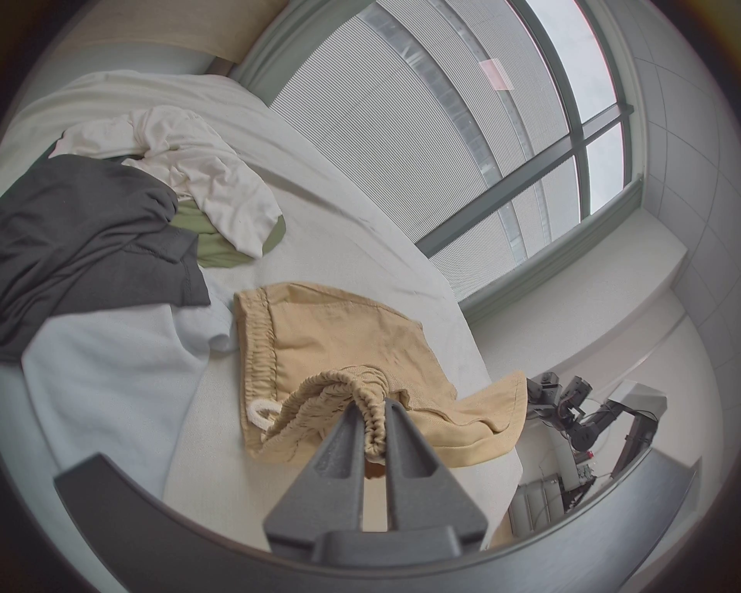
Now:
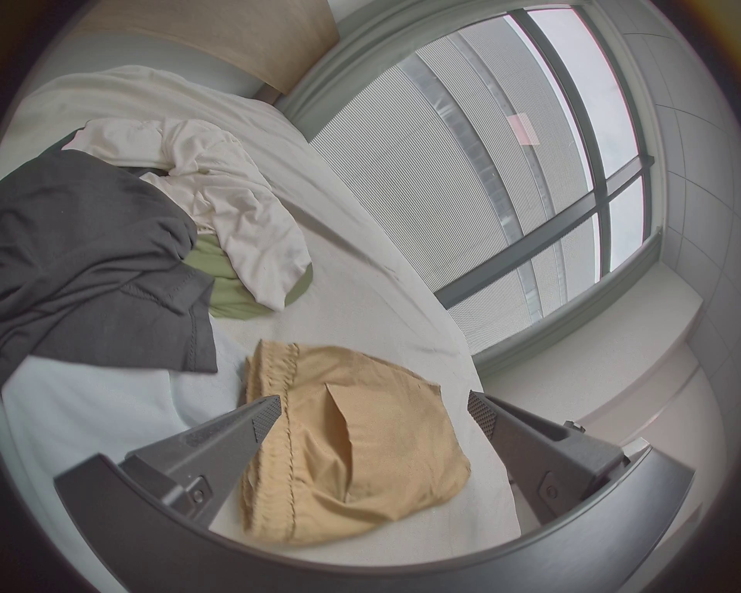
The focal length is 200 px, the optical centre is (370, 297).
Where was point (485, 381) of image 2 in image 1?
[474, 325]
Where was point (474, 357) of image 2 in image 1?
[460, 302]
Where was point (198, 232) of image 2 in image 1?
[178, 199]
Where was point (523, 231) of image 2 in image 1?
[503, 175]
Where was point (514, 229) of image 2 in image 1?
[494, 176]
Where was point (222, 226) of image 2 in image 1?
[198, 191]
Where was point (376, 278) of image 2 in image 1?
[351, 227]
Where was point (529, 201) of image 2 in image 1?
[509, 148]
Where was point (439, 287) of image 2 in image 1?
[420, 236]
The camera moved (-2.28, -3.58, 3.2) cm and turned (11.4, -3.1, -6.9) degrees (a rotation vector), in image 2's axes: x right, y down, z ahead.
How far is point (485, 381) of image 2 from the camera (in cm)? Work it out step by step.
Match in image 1: (474, 325)
Lens distortion: too large to triangulate
Estimated depth ≈ 178.7 cm
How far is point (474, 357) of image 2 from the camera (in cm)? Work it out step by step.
Match in image 1: (460, 302)
Lens distortion: too large to triangulate
Estimated depth ≈ 167.1 cm
